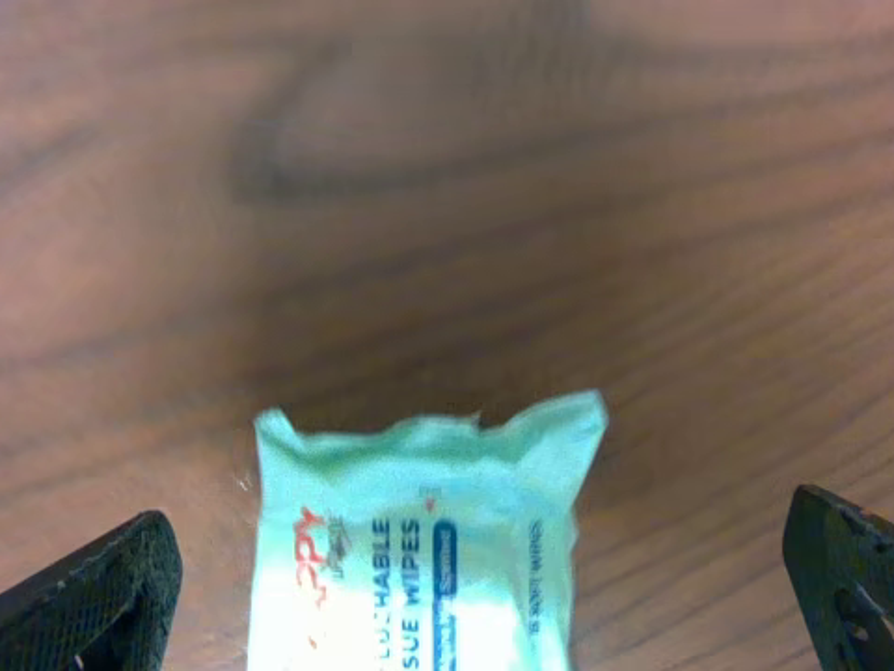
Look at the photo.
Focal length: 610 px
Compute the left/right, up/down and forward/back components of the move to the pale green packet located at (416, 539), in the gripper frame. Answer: left: 1.2 centimeters / down: 3.2 centimeters / forward: 3.7 centimeters
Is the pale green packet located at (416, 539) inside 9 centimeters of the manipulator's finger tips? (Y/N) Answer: Y
